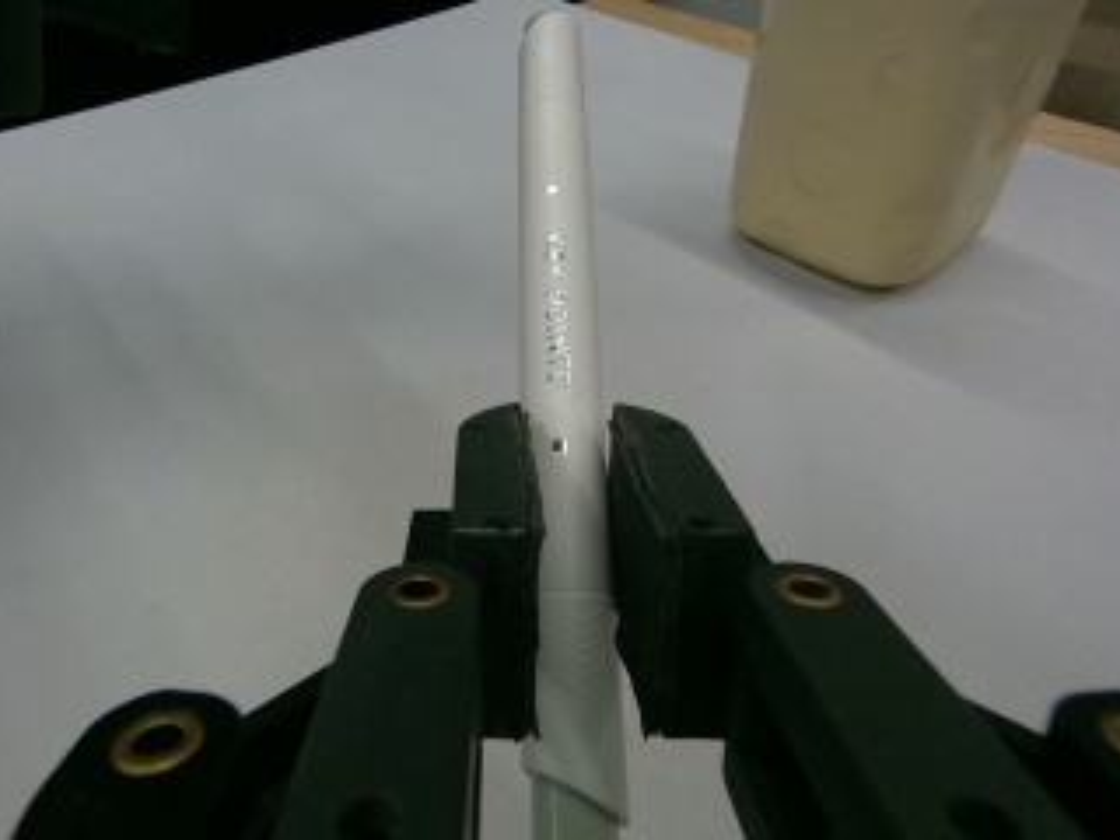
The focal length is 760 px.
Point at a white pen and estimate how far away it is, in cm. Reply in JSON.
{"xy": [558, 264], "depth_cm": 10.0}
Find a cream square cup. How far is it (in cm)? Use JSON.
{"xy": [897, 131], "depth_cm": 23.6}
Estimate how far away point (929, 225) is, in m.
0.254
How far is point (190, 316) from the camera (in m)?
0.296
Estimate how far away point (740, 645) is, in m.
0.070
